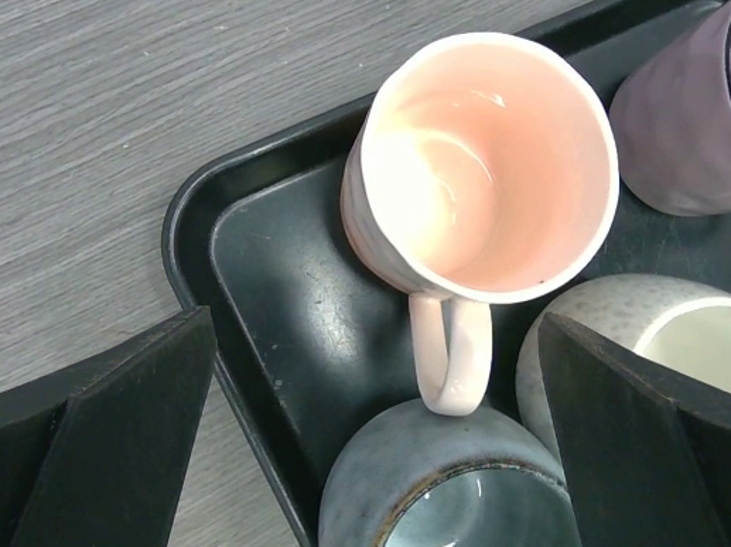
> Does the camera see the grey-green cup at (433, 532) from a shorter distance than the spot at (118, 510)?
no
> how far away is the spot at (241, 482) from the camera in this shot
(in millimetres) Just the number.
245
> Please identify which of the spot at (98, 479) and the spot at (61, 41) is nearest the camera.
spot at (98, 479)
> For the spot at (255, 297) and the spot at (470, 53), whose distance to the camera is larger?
spot at (255, 297)
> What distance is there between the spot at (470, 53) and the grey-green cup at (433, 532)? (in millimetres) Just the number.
196
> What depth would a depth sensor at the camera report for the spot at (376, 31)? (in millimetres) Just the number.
262
